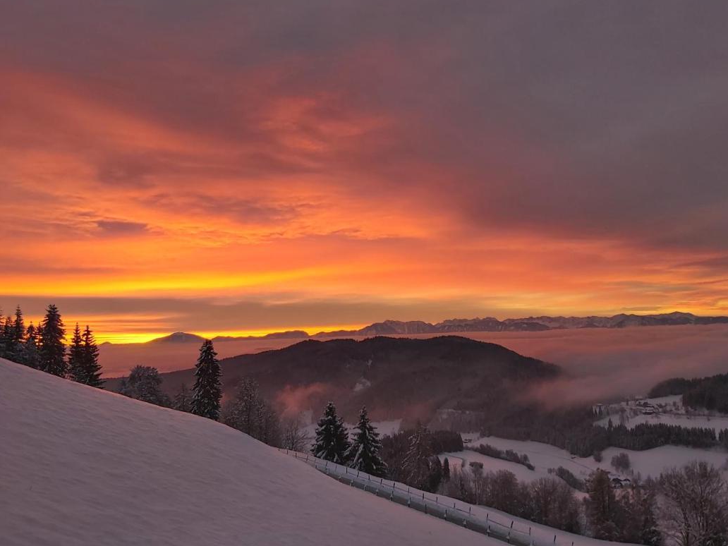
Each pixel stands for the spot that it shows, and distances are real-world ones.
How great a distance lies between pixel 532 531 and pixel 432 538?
15314 millimetres

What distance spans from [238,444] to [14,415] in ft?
45.2

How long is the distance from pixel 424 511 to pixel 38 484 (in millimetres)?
27529

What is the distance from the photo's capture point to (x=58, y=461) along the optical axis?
53.8 feet

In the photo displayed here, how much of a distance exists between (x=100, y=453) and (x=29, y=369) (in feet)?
40.8

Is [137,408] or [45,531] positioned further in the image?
[137,408]

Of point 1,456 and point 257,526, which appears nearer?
point 1,456

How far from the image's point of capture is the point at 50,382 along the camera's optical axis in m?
26.1

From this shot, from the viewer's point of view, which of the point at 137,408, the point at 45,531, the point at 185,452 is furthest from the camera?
the point at 137,408

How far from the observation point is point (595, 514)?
75991 millimetres

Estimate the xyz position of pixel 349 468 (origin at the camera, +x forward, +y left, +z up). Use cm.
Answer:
(5097, 161, -2243)

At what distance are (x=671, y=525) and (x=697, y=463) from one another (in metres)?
24.9

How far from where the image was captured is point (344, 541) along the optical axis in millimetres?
19897

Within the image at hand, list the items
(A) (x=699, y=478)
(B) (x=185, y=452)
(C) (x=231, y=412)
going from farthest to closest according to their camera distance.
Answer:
(C) (x=231, y=412) → (A) (x=699, y=478) → (B) (x=185, y=452)

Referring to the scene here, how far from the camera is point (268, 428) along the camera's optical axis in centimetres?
6702

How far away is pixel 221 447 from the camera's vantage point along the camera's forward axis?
2768 cm

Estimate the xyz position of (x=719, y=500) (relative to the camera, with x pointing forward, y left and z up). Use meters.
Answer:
(47.35, -38.82, -24.94)

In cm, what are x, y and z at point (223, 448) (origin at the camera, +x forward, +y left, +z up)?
(2772, 865, -1087)

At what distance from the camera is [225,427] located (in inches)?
1316

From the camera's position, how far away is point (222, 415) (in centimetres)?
7115

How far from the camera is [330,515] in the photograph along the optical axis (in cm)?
2273

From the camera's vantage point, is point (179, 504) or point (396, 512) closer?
point (179, 504)

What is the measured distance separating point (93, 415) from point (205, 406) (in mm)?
32097
